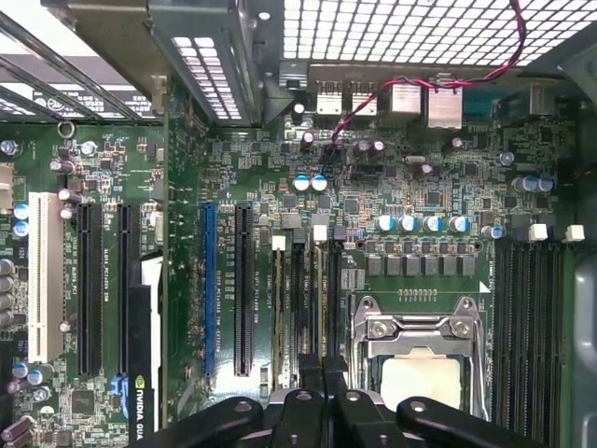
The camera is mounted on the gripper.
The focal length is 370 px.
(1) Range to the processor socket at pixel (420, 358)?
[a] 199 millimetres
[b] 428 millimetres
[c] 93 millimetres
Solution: a
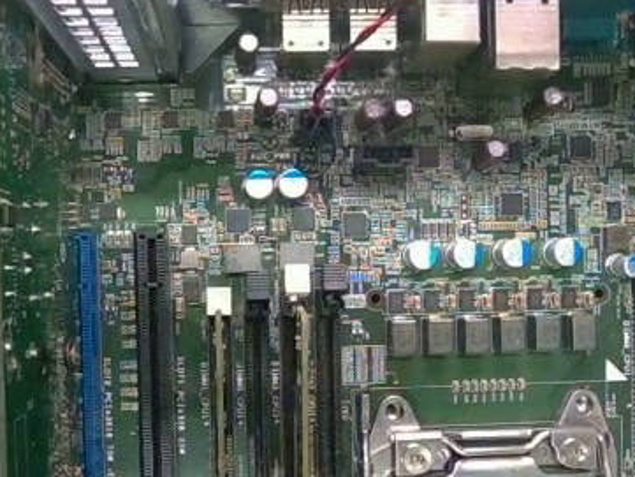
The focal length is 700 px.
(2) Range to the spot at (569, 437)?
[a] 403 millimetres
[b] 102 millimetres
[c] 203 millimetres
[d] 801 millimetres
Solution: c
